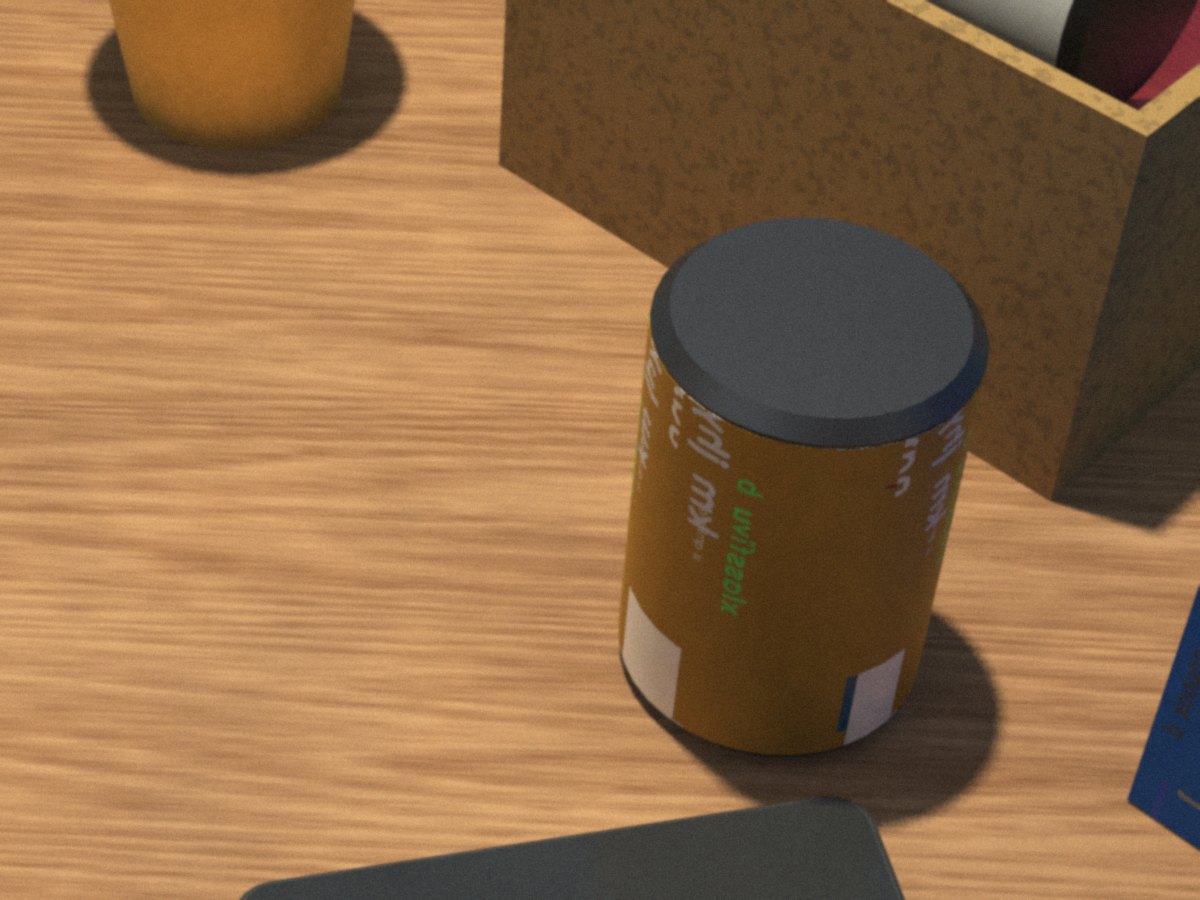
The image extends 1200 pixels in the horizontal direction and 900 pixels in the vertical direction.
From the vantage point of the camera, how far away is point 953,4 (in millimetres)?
674

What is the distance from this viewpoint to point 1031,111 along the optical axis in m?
0.60

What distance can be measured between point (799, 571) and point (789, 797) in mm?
69

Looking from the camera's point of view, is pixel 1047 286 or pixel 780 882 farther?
pixel 1047 286

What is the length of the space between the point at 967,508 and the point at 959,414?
0.13m

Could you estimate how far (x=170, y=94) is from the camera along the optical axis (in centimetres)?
73.6

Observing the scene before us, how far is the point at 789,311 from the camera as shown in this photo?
1.779ft

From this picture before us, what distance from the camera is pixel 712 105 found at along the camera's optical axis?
67.4 centimetres

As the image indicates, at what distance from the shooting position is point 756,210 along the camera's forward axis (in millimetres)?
684

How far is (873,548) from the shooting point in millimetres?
544

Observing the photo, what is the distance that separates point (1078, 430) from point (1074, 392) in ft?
0.06

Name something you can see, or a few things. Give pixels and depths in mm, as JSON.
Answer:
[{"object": "can", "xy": [795, 481], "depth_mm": 527}]

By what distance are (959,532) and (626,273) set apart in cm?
13.0

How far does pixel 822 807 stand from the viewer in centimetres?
57.4

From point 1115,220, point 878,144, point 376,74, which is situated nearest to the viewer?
point 1115,220

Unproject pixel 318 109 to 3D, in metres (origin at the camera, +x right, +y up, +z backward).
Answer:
(-0.085, 0.102, -0.754)

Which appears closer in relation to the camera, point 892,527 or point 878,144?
point 892,527

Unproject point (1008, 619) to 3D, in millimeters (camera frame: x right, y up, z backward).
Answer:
(103, -43, -631)
